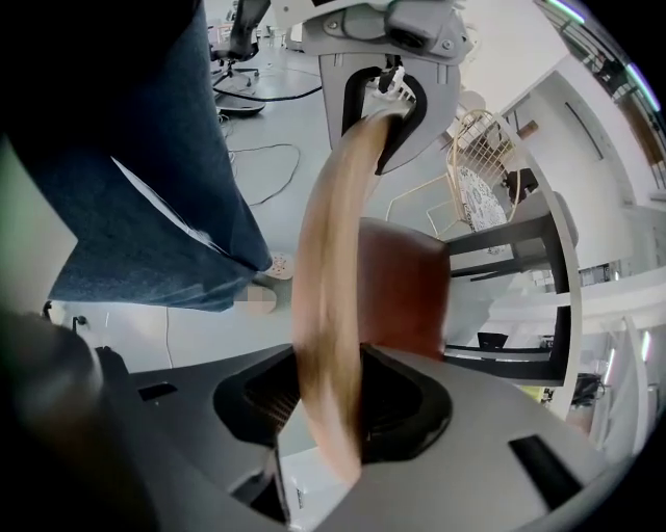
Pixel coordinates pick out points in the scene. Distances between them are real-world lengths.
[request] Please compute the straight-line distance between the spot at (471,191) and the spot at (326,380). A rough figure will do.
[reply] 33 inches
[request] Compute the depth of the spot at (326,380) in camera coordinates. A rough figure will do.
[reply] 3 inches
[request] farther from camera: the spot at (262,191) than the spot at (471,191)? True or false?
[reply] True
